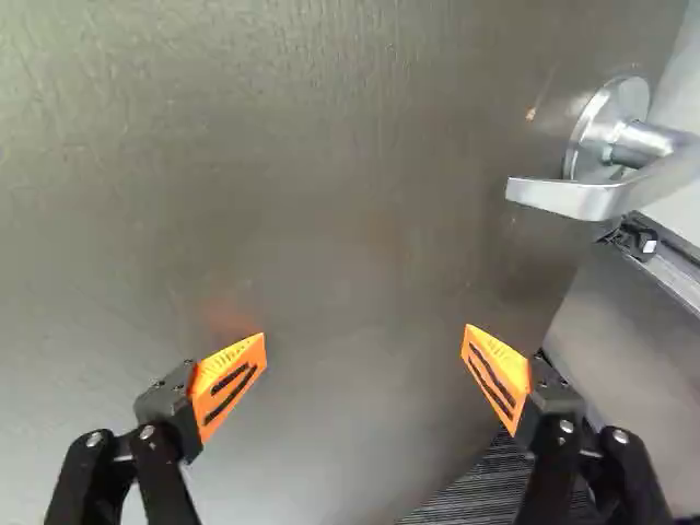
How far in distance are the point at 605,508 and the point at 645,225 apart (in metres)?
0.701

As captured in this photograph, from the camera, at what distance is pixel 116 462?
9.6cm

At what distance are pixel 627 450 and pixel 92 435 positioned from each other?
0.203 meters

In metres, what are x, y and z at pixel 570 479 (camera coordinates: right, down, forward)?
(0.071, 0.068, 0.085)

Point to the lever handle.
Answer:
(558, 196)

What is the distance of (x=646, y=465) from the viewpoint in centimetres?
8.7

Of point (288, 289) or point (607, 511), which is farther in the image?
point (288, 289)

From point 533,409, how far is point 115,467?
169 millimetres

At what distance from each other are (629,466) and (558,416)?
0.026 meters

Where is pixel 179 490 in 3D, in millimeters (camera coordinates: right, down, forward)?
(-58, 70, 83)

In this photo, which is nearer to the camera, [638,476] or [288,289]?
[638,476]

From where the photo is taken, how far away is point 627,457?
0.089 metres

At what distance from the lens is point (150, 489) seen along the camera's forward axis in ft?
0.277

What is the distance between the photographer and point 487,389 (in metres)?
0.151

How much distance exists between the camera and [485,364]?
0.152m

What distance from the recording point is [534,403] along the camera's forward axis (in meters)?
0.111

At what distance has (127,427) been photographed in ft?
0.538

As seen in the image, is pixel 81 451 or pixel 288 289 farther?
pixel 288 289
